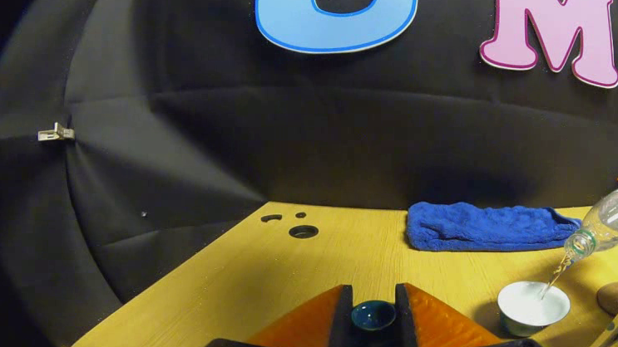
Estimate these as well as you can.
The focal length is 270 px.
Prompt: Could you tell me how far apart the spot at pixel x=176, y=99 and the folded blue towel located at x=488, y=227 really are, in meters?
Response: 0.692 m

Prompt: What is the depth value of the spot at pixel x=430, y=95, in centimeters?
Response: 40.2 cm

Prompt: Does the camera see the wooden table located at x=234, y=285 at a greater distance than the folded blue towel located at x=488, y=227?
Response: No

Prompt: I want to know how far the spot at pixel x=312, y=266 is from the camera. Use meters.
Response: 0.377 m

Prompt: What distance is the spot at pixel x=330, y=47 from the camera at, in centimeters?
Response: 39.5 cm

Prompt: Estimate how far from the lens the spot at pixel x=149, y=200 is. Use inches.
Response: 23.3 in

